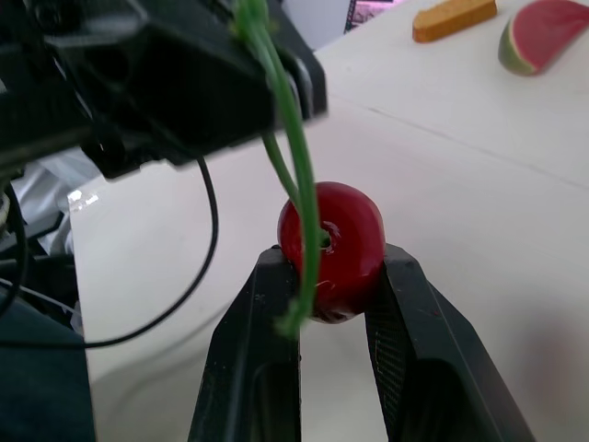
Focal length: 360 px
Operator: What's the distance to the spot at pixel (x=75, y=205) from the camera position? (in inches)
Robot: 21.0 inches.
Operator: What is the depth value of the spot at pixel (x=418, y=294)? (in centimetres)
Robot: 6.7 centimetres.
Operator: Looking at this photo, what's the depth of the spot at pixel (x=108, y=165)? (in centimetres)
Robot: 10.8 centimetres.
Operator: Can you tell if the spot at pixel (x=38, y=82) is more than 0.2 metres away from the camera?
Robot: No.
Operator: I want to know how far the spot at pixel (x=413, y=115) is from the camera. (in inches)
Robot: 15.9 inches.
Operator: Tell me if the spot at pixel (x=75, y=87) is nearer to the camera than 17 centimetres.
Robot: Yes.
